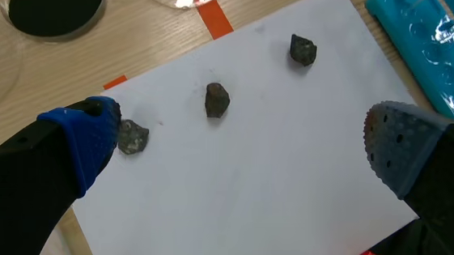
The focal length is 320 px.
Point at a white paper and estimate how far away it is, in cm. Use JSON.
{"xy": [246, 204], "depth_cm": 25.0}
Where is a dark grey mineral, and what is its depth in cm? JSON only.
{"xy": [303, 50], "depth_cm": 26.2}
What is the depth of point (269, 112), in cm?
26.6
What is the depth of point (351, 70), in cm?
28.0
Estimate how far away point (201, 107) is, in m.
0.262
